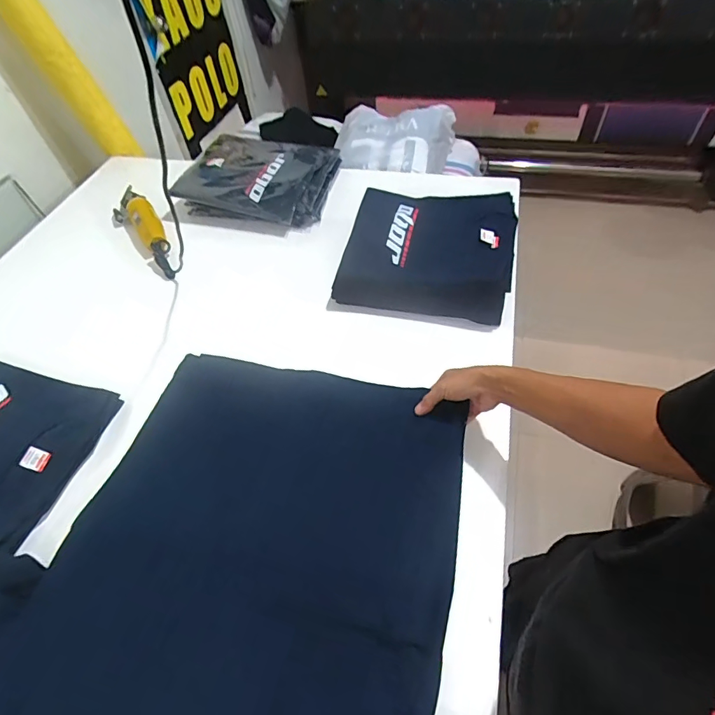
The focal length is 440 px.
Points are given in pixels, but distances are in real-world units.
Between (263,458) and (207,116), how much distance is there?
2002 mm

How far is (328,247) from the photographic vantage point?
1.11 m

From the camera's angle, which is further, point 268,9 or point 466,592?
point 268,9

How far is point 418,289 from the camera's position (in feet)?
2.86

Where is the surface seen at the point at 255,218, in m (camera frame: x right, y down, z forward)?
(-0.251, -0.342, 1.078)

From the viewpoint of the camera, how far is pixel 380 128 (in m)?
1.25

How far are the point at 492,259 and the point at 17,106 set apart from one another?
1.29m

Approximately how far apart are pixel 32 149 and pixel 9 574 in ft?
3.84

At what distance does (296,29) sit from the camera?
7.300ft

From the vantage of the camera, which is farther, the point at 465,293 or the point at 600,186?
the point at 600,186

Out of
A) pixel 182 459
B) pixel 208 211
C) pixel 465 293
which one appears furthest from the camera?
pixel 208 211

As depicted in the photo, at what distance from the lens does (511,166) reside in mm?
2299

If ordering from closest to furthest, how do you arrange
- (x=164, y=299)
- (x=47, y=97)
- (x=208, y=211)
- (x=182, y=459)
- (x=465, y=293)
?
(x=182, y=459) < (x=465, y=293) < (x=164, y=299) < (x=208, y=211) < (x=47, y=97)

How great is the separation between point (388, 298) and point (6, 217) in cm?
112.6

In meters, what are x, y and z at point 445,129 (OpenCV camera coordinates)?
(0.263, -0.680, 1.308)

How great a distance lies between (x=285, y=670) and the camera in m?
0.56

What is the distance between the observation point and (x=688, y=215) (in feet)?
7.28

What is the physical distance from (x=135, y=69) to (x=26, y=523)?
73.98 inches

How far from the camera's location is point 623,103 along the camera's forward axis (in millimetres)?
2037

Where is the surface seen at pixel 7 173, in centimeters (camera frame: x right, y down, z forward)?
(-96.9, -51.1, 121.6)

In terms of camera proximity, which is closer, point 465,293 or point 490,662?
point 490,662

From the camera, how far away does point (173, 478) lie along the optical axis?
2.177 ft

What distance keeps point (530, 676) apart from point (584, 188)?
8.138ft
